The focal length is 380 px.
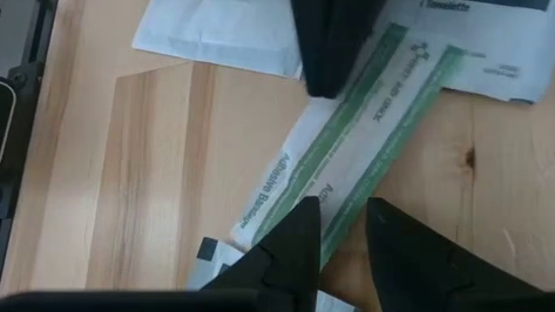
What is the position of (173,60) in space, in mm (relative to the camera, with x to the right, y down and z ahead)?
(-42, -39, 158)

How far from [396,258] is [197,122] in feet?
0.30

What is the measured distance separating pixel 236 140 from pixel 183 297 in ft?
0.33

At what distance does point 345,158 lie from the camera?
11.4cm

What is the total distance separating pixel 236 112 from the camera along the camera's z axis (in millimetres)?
137

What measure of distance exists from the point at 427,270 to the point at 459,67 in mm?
64

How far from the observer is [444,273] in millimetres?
62

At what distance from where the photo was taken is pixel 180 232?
0.14 m

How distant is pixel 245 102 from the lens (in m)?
0.14

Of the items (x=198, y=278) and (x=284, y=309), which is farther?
(x=198, y=278)

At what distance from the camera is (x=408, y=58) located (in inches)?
4.33

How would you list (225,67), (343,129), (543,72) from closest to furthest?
(543,72), (343,129), (225,67)

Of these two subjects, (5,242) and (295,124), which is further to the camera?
(5,242)

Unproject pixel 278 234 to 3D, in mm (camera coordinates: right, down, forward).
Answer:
(0, 16, 81)

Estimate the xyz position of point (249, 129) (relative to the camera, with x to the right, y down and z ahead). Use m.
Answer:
(-0.009, -0.009, 0.133)

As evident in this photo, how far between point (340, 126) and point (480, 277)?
0.07 metres

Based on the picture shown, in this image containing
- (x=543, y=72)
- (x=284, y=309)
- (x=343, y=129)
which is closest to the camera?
(x=284, y=309)

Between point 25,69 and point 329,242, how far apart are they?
18.3 centimetres

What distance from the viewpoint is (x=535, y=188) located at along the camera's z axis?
3.49 inches

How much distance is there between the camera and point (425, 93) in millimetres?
106

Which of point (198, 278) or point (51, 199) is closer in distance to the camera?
point (198, 278)

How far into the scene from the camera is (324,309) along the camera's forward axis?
10.6cm

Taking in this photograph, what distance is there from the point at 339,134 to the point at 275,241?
0.05 metres
